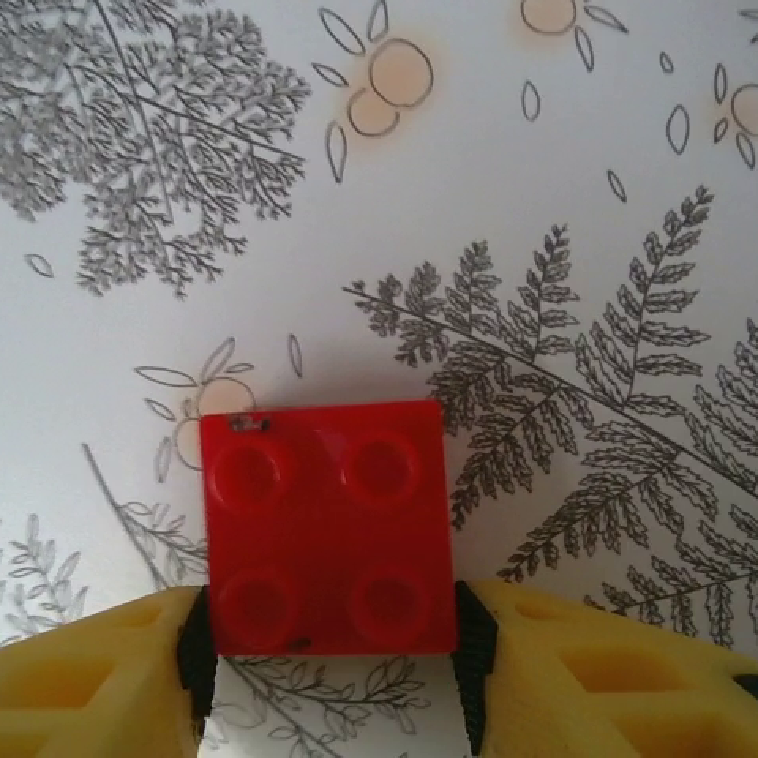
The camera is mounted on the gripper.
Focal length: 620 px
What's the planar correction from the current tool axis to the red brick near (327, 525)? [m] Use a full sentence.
Aiming the tool tip at the red brick near (327, 525) without moving forward requires 0.001 meters left and 0.022 meters up.
